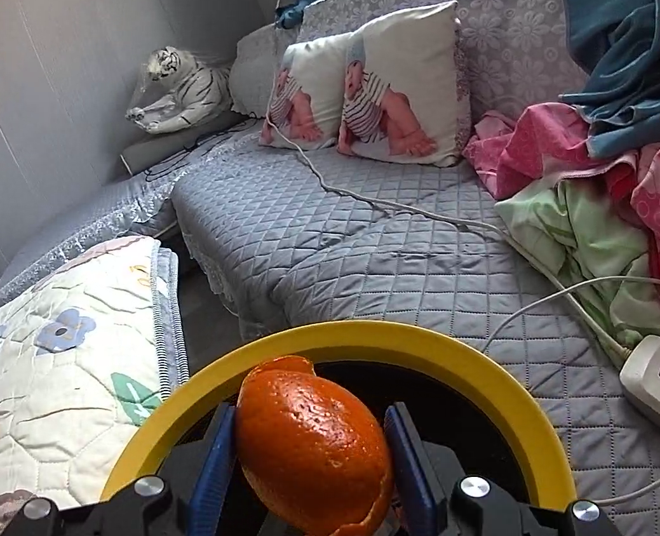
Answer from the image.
What's the z-distance of point (68, 25) from the camera? Use a full sentence. -> Along the camera's viewing axis, point (68, 25) is 1556 mm out.
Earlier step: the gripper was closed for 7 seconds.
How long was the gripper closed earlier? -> 7 seconds
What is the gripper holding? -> A piece of orange peel
Depth-wise, how much farther is the toy white tiger at (181, 90) than the grey bed cover at (346, 268)? Use a full sentence. -> Depth-wise, the toy white tiger at (181, 90) exceeds the grey bed cover at (346, 268) by 1378 mm.
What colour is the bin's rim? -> The bin's rim is yellow.
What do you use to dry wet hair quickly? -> A hair dryer
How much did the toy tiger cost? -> I can't tell the toy tiger's price from the photo.
how far away is the yellow bin at (448, 344) from the camera in this shot
Use a full sentence. -> The distance from the camera to the yellow bin at (448, 344) comes out to 216 mm.
